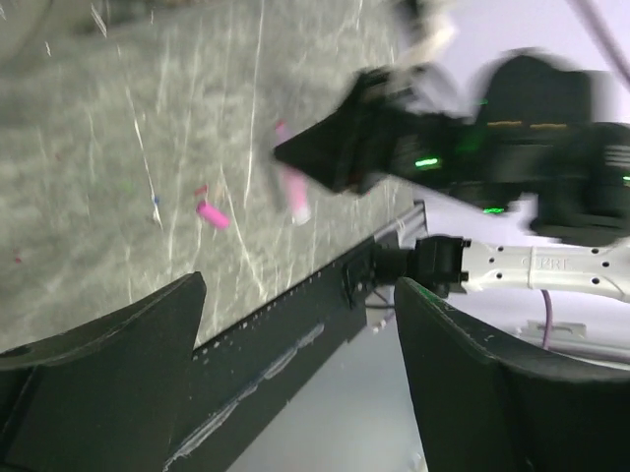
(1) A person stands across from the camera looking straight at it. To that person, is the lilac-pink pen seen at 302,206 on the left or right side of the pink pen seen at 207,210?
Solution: Left
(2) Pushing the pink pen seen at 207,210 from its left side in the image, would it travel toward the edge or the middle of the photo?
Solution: The middle
